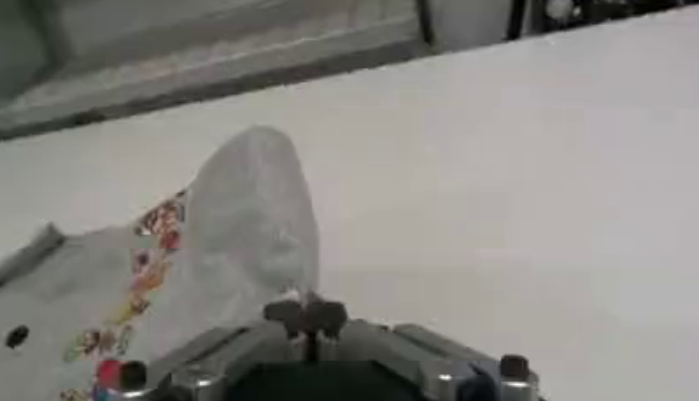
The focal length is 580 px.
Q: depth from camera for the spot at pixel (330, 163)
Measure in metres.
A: Maybe 0.461m.
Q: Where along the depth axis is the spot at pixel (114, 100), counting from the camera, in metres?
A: Looks like 1.090m.
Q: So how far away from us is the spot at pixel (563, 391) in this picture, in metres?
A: Close to 0.243m.
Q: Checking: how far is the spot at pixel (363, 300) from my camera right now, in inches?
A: It's roughly 12.4in from the lens.
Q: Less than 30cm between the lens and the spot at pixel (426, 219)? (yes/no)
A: no
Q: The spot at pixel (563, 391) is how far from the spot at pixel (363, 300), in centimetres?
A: Estimated: 10.9cm.
